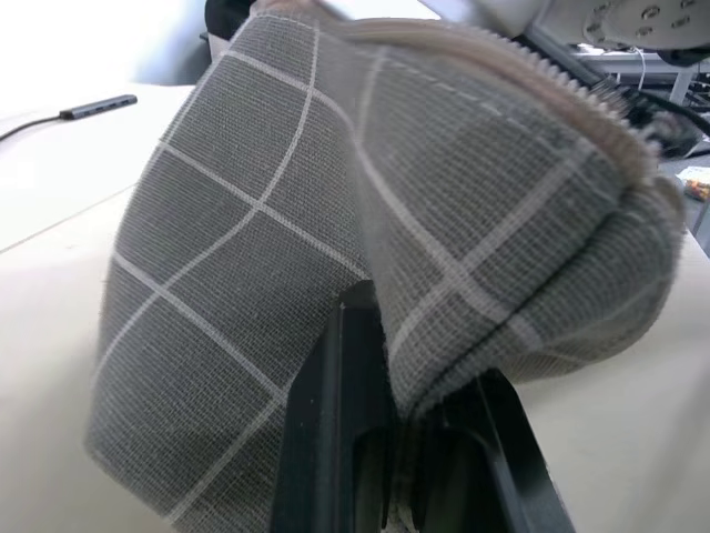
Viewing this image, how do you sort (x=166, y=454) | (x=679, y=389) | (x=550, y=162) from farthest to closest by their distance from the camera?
(x=679, y=389) > (x=166, y=454) > (x=550, y=162)

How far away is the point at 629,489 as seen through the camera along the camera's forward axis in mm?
125

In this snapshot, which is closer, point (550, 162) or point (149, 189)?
point (550, 162)

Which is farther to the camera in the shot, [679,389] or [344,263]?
[679,389]

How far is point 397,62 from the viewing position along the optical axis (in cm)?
6.6

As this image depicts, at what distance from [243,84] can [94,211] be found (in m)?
0.259

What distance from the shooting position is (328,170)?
9.8cm

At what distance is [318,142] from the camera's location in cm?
10.0

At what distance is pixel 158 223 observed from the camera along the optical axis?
0.346ft

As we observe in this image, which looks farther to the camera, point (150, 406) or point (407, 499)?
point (150, 406)

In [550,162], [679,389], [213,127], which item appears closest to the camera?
[550,162]

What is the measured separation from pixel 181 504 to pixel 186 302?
4.0cm

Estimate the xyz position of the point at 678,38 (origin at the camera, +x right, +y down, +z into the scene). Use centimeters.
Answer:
(14.7, -10.4, 19.3)

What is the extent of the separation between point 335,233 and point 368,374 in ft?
0.139

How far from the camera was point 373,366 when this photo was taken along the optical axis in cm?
6.1

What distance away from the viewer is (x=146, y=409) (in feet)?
0.281

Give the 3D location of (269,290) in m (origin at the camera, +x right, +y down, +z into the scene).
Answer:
(-0.018, 0.005, 0.095)

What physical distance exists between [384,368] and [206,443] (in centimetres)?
4.5

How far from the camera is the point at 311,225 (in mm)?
98

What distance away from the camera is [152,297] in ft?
0.322

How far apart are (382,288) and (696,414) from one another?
145 millimetres

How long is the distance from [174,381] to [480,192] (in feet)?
0.227

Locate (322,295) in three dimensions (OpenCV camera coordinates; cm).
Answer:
(-0.6, 0.6, 9.2)
